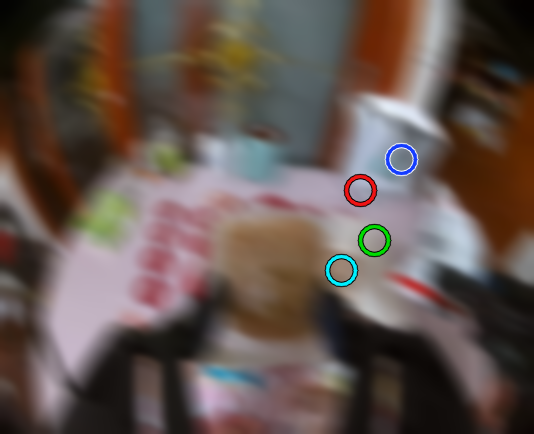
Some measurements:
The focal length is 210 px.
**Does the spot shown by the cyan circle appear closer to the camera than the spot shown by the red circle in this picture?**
yes

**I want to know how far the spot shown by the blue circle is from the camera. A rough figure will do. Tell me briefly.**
Estimated at 43 cm.

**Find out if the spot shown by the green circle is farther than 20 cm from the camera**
yes

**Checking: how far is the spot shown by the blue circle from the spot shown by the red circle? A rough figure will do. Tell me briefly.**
About 15 cm apart.

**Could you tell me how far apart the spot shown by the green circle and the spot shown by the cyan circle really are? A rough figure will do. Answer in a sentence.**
They're about 9 cm apart.

